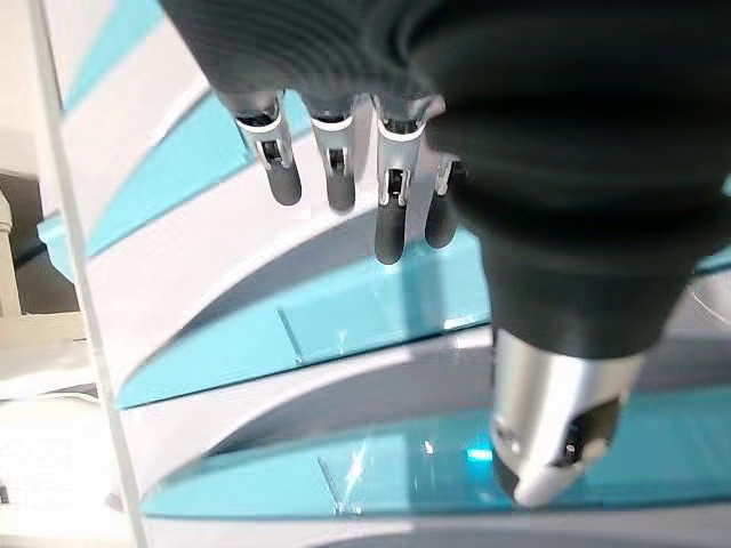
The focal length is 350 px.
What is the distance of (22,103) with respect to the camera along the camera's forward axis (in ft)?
2.516
